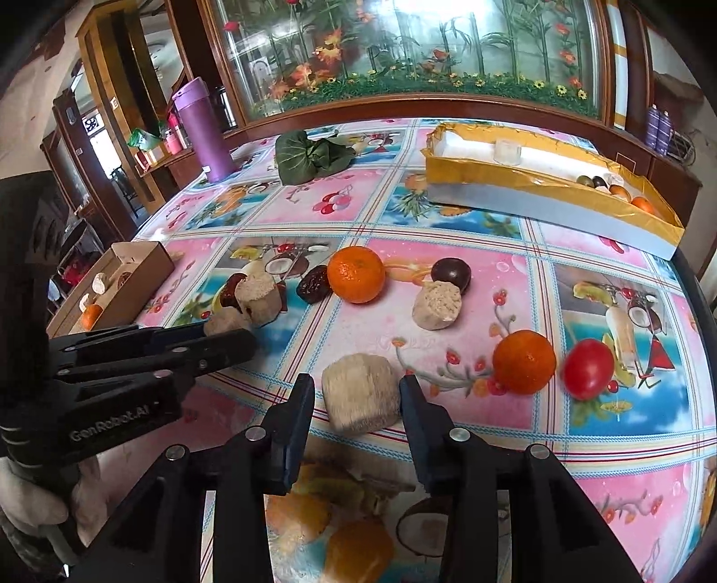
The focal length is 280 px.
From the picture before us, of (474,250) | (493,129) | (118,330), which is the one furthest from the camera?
(493,129)

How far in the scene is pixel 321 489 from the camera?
0.108 meters

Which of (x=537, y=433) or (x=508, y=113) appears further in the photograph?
(x=508, y=113)

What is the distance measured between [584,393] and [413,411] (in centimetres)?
9.1

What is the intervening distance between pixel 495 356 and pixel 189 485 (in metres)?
0.134

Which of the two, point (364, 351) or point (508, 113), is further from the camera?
point (508, 113)

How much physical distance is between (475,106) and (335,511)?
1250mm

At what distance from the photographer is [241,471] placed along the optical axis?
0.060 meters

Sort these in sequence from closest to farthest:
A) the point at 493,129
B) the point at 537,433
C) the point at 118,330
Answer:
the point at 537,433 → the point at 118,330 → the point at 493,129

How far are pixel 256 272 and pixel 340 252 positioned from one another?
3.52 inches

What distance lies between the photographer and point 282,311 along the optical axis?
0.184 m

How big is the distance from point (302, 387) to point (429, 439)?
0.056m

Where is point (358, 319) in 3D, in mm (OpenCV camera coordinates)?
(2, 6, 168)

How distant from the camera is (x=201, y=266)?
0.818 ft

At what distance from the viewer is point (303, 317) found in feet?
0.582

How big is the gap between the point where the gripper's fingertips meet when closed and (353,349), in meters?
0.029

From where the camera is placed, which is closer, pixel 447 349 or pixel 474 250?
pixel 447 349

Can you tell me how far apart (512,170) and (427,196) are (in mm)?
84

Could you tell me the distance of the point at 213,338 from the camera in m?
0.128

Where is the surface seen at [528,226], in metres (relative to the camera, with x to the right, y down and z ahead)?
(0.151, -0.072, 0.196)

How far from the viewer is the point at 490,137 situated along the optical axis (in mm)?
289

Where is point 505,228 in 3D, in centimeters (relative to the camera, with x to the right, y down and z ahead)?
(12.6, -6.8, 19.8)

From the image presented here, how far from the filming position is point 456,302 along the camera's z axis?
0.453 ft

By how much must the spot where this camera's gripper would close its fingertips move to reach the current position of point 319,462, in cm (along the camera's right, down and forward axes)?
(-1.8, 3.7, -1.3)

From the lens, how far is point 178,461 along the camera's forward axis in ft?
0.192

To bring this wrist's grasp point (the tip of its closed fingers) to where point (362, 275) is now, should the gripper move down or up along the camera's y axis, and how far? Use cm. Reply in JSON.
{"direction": "up", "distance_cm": 5.6}

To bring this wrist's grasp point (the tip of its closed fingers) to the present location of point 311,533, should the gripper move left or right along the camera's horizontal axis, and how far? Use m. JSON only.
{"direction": "left", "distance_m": 0.021}
